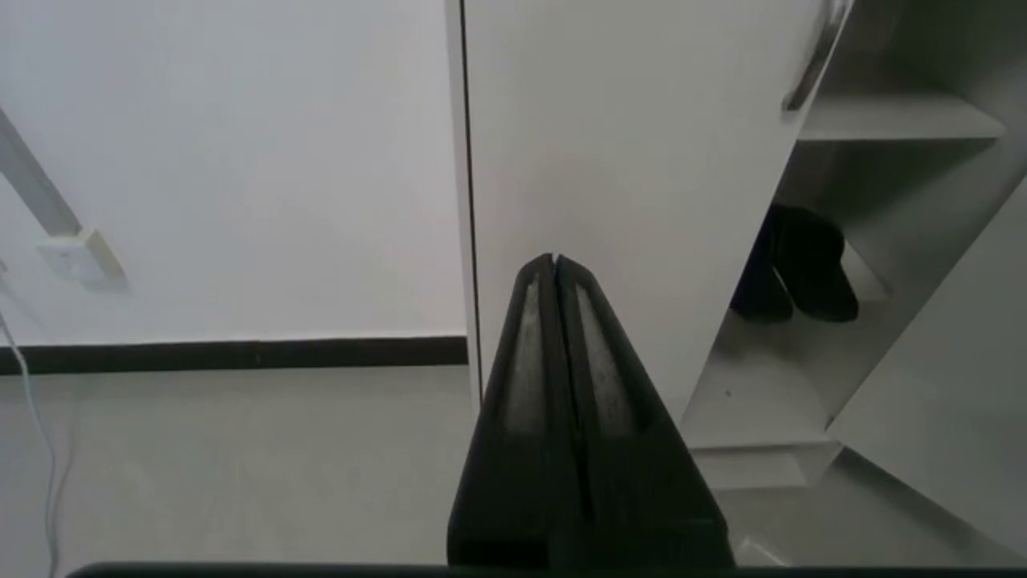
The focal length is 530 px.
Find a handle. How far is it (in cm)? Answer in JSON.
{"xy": [796, 97], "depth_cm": 33.3}
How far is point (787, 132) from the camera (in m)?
0.355
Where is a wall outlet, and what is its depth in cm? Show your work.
Position in the image: (81, 257)
Edge pixels: (48, 263), (111, 252)
Span in the image = sqrt((111 - 48)^2 + (263 - 252)^2) = 64 px
Actual span: about 8.2 cm
Distance = focal length * actual span / span in the image = 530 * 8.2 / 64 = 67.9 cm
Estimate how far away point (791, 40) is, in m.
0.314
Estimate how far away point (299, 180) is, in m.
0.655
